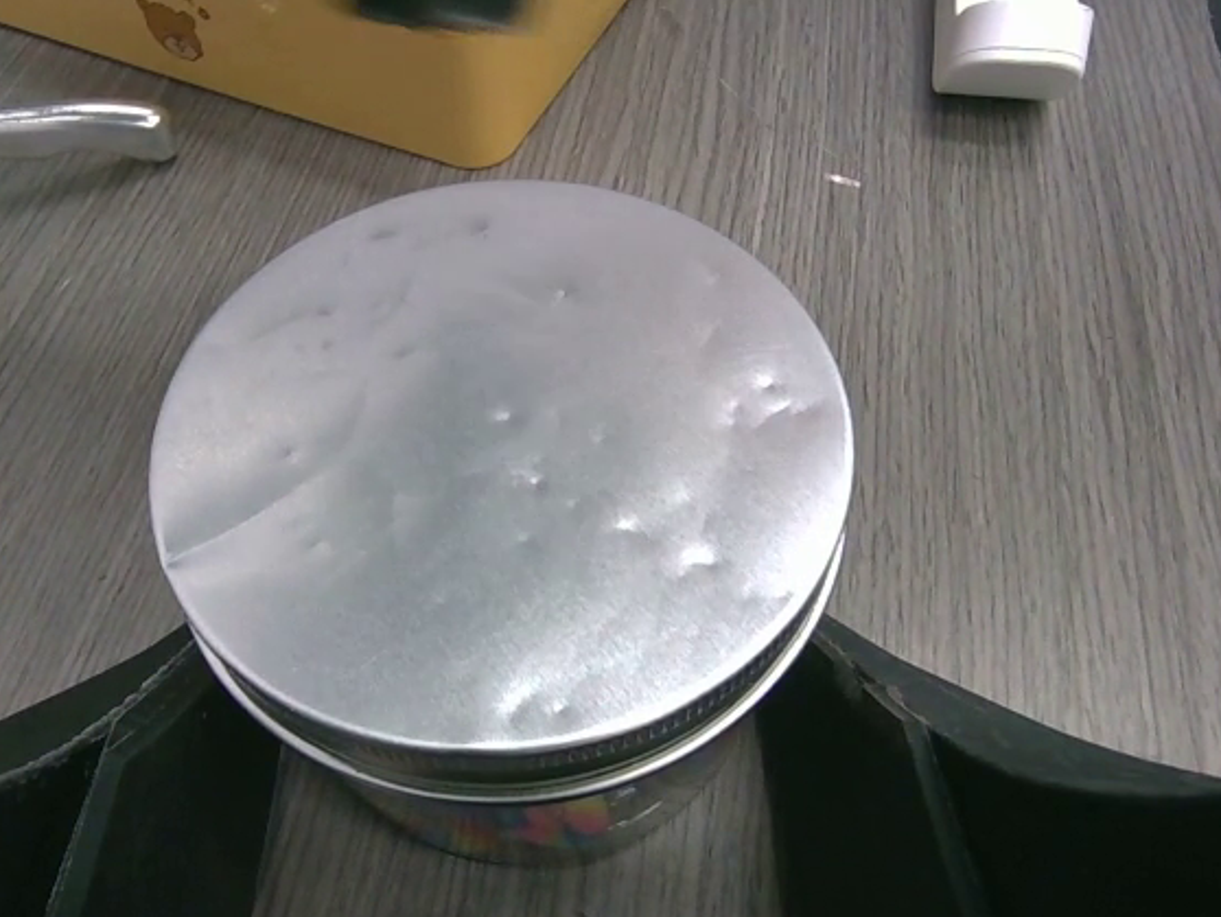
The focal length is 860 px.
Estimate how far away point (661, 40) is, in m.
0.24
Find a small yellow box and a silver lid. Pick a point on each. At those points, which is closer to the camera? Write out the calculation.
Small yellow box: pixel (274, 40), depth ~ 21.2 cm
Silver lid: pixel (504, 456), depth ~ 9.5 cm
Depths: 9.5 < 21.2
Answer: silver lid
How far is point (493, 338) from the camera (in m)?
0.10
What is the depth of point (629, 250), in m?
0.11
